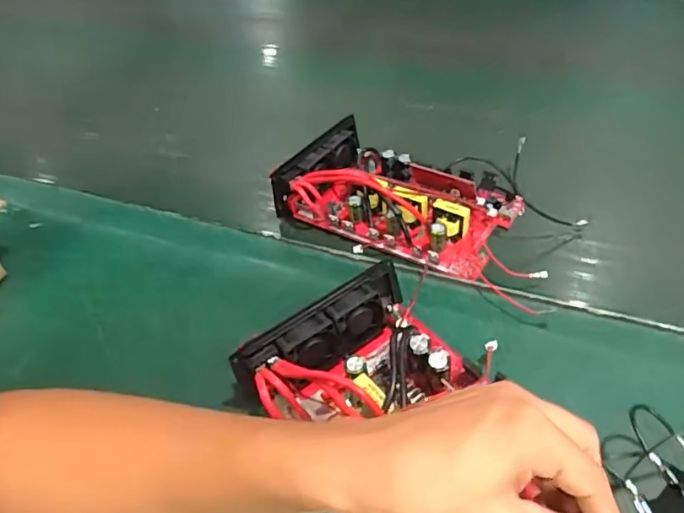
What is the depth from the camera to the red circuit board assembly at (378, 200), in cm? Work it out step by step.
Edge pixels: (283, 162), (490, 261)
True span parallel to the image plane ≈ 22.8 cm
Span in pixels = √((490 − 283)² + (261 − 162)²) = 229 px
Focal length ≈ 530 px
Distance = focal length × true span ÷ span in pixels = 530 × 22.8 ÷ 229 = 52.8 cm
